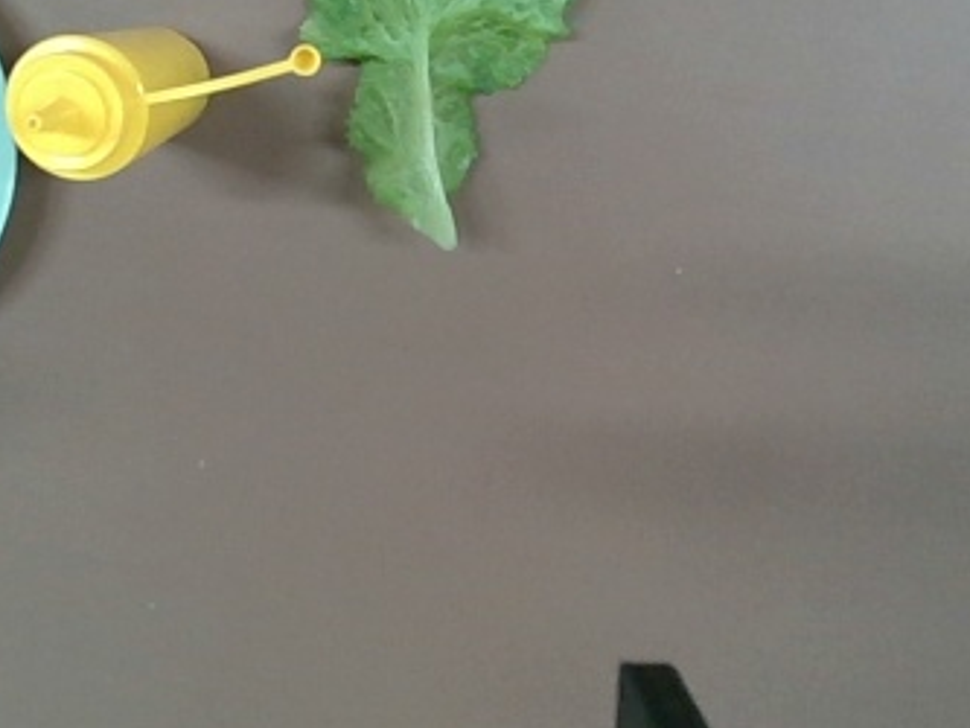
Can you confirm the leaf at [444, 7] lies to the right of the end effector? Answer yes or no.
yes
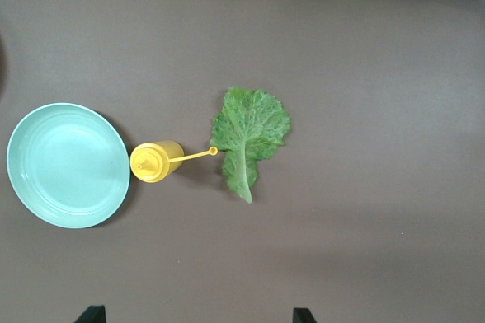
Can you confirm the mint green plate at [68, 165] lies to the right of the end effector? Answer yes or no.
no
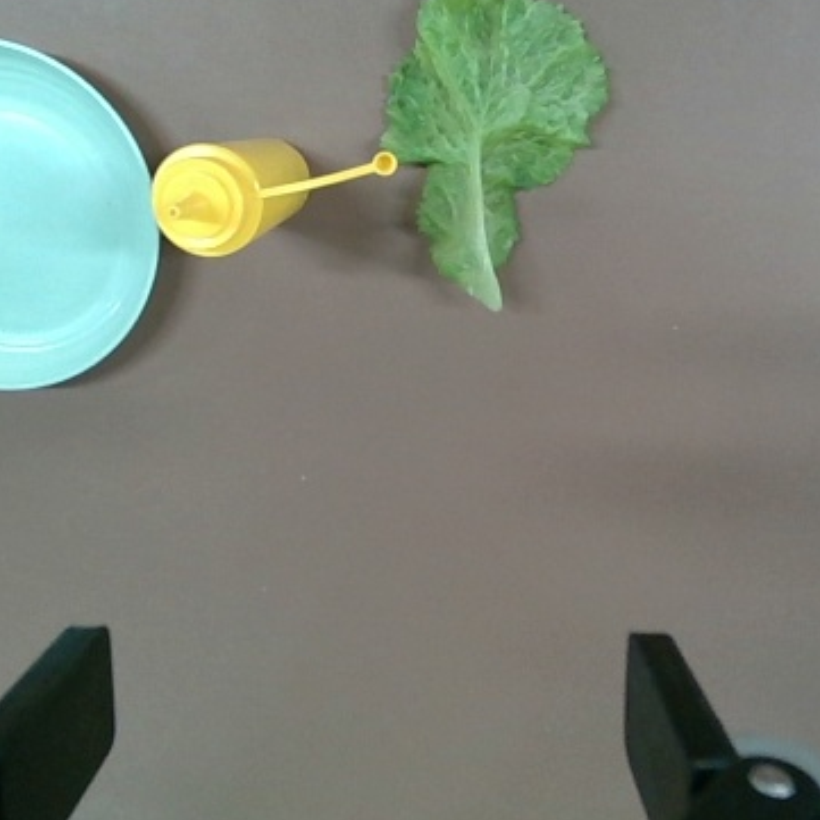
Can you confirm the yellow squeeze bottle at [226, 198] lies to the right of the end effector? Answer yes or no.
no
